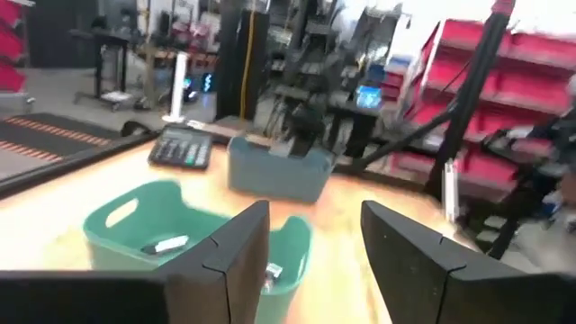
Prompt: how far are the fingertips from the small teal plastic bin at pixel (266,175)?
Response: 0.423 m

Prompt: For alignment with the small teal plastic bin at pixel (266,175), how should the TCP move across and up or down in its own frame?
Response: left by 0.054 m; down by 0.143 m

